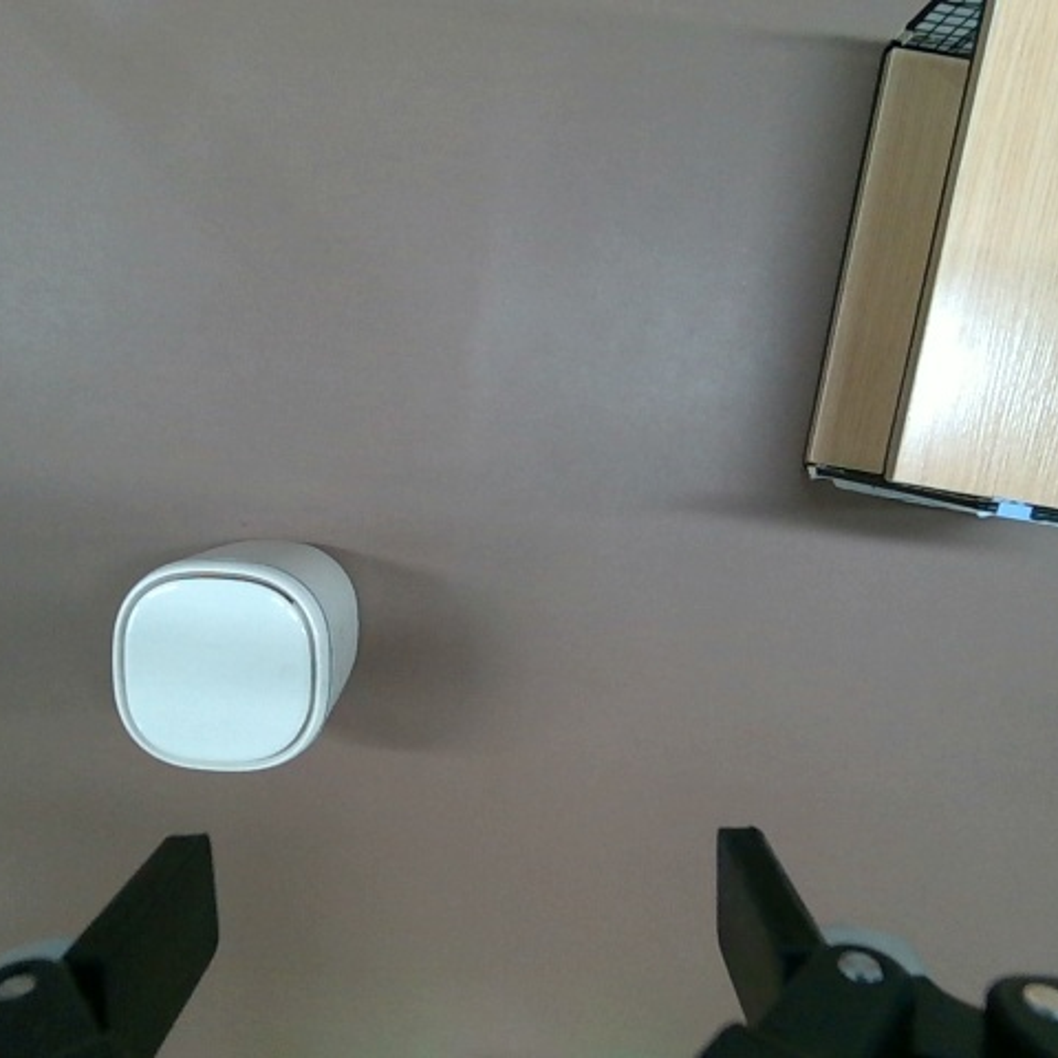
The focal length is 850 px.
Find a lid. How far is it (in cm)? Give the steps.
Pixel: (217, 651)
Edges: (117, 671), (316, 671)
Size in pixels = 316 − 117 = 199 px
Actual size ≈ 12.2 cm
Depth = focal length × actual size / size in pixels = 850 × 12.2 / 199 = 52.1 cm
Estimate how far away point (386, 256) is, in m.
0.606
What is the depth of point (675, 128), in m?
0.595
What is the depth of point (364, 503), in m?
0.630
